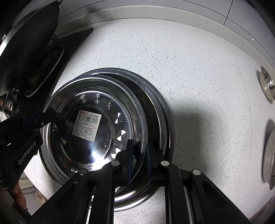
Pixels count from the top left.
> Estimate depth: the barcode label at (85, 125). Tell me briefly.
The distance between the lens and the barcode label at (85, 125) is 13.6 cm.
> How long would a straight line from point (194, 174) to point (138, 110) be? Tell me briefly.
A straight line from point (194, 174) to point (138, 110) would be 8.7 cm long.
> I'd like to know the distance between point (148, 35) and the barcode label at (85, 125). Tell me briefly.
distance from point (148, 35) to the barcode label at (85, 125) is roughly 23.2 cm
